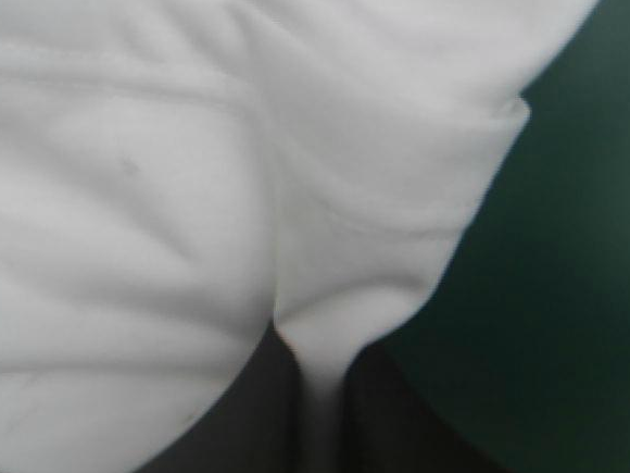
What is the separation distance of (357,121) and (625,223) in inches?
2.13

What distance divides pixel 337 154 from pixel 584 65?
0.049 metres

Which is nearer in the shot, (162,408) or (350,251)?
(350,251)

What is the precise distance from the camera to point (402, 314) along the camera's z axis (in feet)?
0.369

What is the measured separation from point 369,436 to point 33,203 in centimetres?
11.3

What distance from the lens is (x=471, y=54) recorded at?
104 millimetres

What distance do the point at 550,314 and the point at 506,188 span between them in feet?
0.087

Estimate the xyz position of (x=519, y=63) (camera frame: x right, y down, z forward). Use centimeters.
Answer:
(3.9, -3.3, 10.1)

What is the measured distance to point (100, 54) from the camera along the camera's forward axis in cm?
13.4

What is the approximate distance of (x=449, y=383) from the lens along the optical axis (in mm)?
118

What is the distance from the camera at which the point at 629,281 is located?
4.00 inches

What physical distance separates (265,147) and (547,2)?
0.065 metres

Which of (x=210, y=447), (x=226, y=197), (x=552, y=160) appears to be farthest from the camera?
(x=226, y=197)

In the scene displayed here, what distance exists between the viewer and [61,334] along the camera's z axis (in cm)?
14.4

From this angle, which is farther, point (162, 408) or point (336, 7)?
point (162, 408)

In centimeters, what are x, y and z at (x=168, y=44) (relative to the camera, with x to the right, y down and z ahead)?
(-3.5, -4.6, 12.8)

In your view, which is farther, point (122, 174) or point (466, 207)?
point (122, 174)

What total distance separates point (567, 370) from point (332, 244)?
0.174ft

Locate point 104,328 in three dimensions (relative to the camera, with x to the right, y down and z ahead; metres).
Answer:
(-0.055, 0.024, 0.141)

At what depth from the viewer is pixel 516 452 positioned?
0.116 meters

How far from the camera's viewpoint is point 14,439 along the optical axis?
15.2 cm

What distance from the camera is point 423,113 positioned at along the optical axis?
0.108 m

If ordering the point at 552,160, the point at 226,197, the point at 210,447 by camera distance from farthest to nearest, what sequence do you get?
1. the point at 226,197
2. the point at 552,160
3. the point at 210,447
